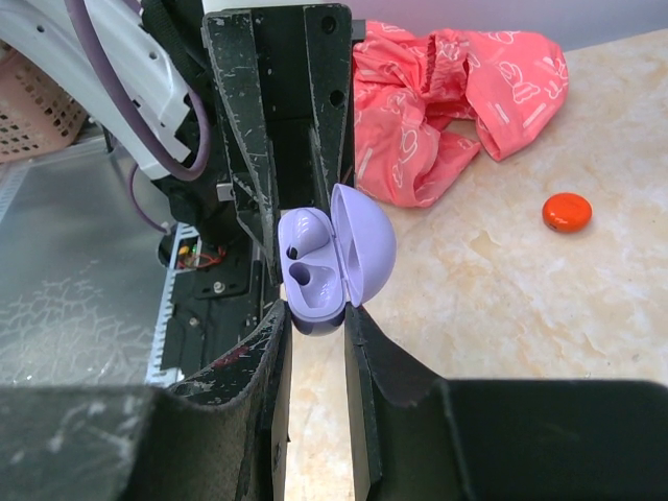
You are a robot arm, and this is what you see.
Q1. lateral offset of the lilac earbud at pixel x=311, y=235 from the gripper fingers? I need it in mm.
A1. 4 mm left.

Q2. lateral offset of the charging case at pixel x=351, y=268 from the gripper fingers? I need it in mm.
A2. 10 mm right.

